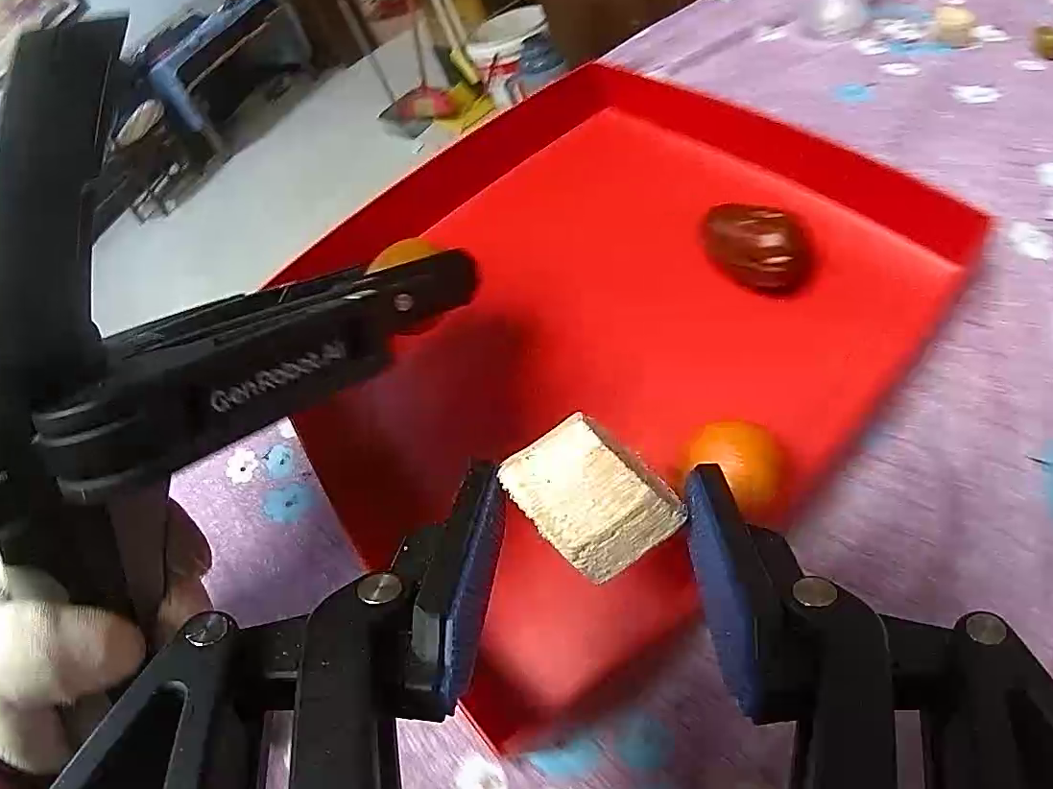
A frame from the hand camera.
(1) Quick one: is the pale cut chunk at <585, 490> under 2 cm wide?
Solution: no
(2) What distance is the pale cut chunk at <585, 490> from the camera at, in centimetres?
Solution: 11.0 cm
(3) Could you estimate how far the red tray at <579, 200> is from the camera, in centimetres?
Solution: 28.7 cm
